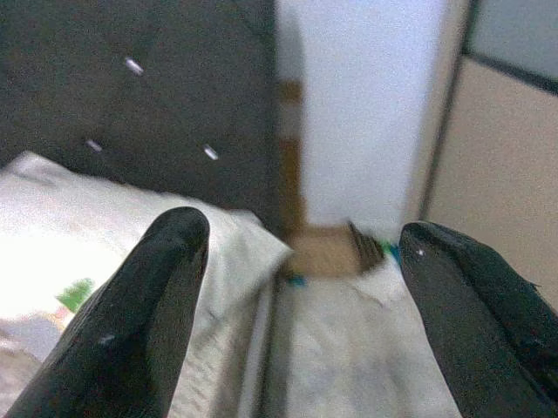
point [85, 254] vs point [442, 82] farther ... point [442, 82]
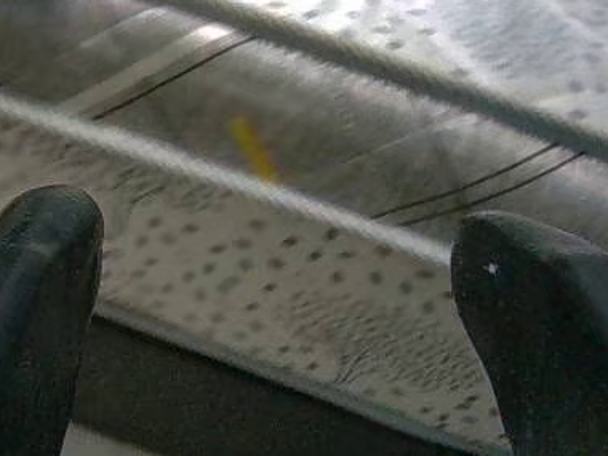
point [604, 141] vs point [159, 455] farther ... point [159, 455]
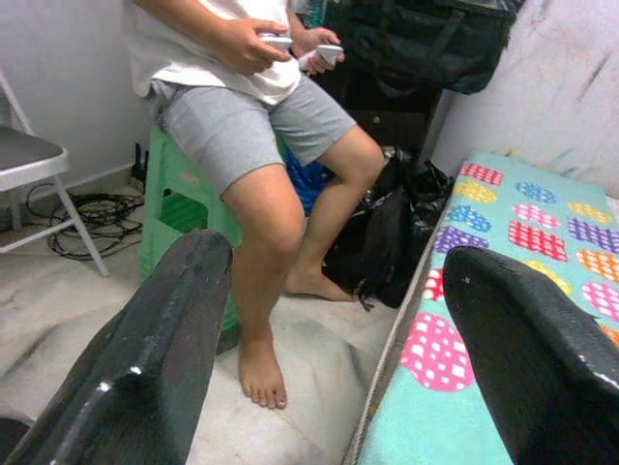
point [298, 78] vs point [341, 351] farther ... point [341, 351]
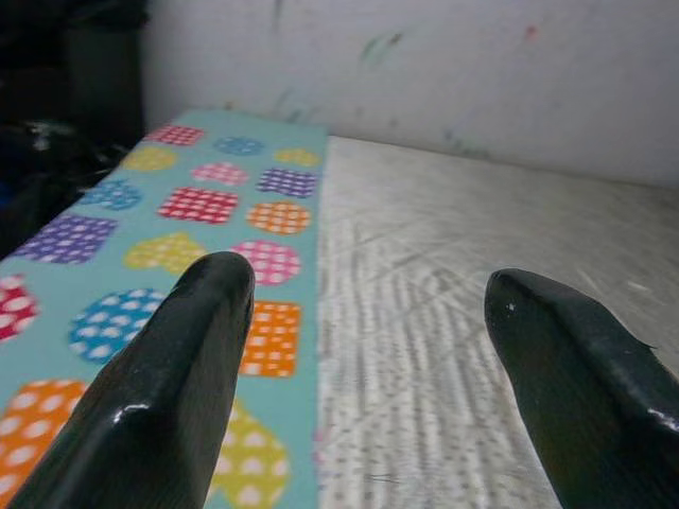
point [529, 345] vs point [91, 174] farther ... point [91, 174]
